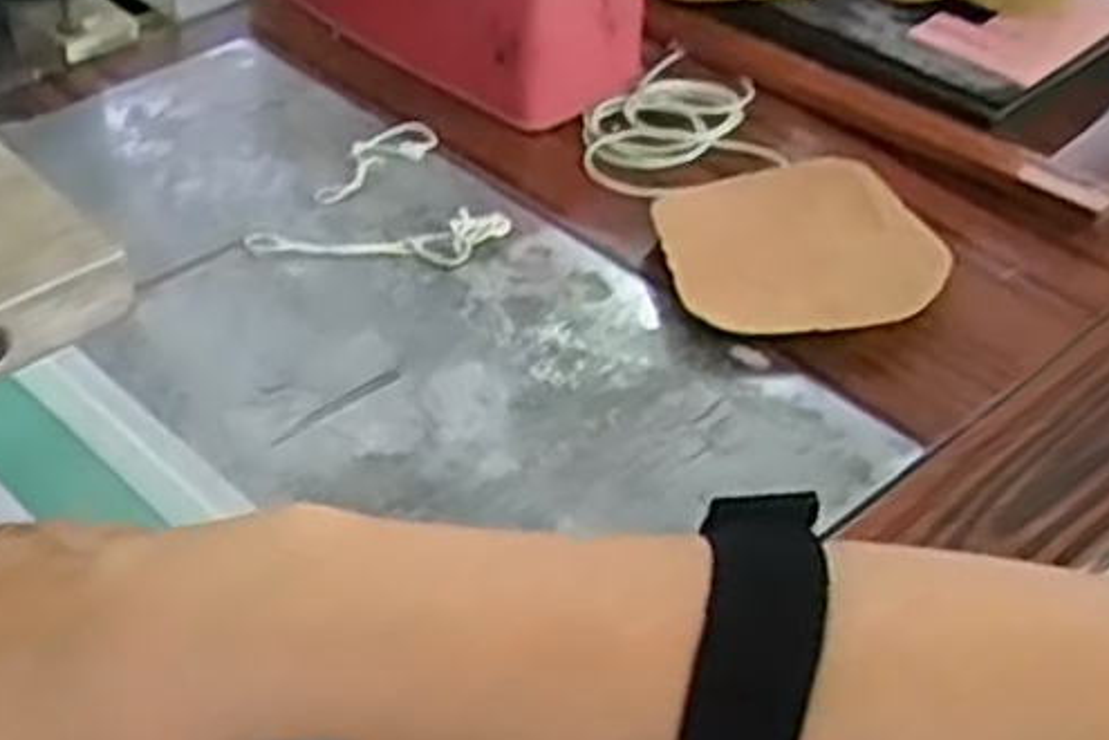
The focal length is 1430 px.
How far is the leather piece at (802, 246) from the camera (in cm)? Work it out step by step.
Opposite edges: (677, 298), (942, 241)
Actual span ≈ 9.5 cm
Span in the image = √((942 − 677)² + (298 − 241)²) = 271 px
Distance from the camera = focal length × actual span ÷ span in the image = 1430 × 9.5 ÷ 271 = 50.1 cm
